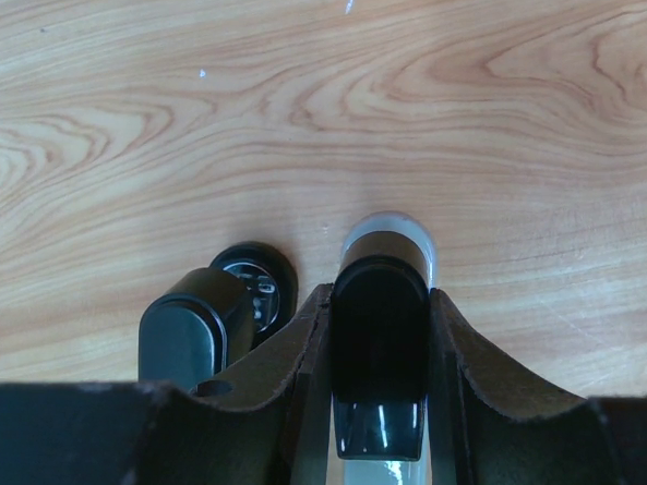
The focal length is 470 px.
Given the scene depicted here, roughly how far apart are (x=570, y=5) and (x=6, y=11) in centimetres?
22.4

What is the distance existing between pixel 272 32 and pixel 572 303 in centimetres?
15.8

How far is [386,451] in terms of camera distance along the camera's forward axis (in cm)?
14.0

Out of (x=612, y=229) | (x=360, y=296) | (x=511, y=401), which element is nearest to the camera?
(x=511, y=401)

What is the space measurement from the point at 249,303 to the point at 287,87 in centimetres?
8.7

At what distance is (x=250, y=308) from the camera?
0.156 metres

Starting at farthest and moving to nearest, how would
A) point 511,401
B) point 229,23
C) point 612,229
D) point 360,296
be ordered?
point 229,23, point 612,229, point 360,296, point 511,401

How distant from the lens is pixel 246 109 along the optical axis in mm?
193

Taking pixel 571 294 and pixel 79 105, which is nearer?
pixel 571 294

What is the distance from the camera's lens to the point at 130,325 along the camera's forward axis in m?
0.212

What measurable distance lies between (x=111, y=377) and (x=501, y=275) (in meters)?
0.171

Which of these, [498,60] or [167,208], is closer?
[498,60]

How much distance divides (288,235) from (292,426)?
0.383 ft

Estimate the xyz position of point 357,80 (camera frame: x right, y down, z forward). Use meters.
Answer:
(0.013, -0.063, 0.182)

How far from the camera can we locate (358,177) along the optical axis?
18.5 centimetres

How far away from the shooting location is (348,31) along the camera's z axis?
0.181 meters

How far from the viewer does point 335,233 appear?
190 mm

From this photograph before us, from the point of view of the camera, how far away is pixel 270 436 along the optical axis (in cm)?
6.7

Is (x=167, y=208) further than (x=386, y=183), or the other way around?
(x=167, y=208)

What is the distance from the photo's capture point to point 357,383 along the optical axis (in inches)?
5.22

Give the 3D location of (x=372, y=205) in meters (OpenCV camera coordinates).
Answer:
(0.020, -0.015, 0.185)

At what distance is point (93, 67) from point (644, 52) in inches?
8.48

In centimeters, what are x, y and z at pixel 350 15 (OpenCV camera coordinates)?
(1.1, -8.7, 18.0)
